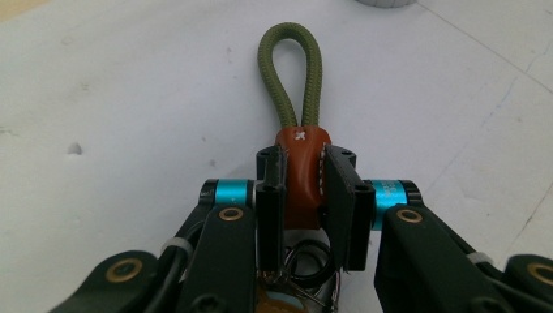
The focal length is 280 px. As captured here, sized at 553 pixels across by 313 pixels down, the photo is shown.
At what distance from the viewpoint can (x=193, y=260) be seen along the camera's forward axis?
55 millimetres

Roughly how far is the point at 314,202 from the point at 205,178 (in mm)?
52

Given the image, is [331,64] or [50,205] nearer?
[50,205]

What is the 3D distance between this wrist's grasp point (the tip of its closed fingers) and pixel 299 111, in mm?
30

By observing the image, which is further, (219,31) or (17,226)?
(219,31)

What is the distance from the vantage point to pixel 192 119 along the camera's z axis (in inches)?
5.08

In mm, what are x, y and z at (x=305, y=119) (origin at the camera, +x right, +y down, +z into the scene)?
(11, -14, 106)

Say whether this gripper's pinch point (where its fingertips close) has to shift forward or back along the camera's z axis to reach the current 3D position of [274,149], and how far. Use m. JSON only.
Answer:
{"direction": "back", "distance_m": 0.019}

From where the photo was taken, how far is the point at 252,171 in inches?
4.72

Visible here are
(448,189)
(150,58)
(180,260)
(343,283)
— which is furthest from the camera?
(150,58)

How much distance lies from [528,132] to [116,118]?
19.3cm

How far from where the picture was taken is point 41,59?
0.139 m

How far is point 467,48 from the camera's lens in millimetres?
154

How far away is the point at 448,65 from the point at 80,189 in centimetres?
18.4

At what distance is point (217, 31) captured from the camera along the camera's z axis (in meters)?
0.151

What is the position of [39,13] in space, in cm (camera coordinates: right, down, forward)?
(-12.7, -7.7, 15.1)

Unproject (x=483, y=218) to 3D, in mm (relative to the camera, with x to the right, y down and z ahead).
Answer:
(85, 26, 116)

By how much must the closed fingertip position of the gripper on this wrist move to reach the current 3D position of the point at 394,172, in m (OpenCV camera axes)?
(0.042, 0.000, 0.009)

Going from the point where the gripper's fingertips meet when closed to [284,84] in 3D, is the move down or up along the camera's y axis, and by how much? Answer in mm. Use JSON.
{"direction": "up", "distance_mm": 42}

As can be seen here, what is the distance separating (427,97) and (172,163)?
0.124 m

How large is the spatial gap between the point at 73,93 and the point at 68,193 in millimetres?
50

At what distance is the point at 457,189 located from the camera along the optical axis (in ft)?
0.396

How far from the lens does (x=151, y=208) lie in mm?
112

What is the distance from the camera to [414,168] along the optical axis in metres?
0.124

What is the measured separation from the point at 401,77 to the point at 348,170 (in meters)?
0.089

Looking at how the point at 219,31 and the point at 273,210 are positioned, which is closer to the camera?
the point at 273,210

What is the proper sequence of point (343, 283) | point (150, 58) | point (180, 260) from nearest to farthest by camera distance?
point (180, 260), point (343, 283), point (150, 58)
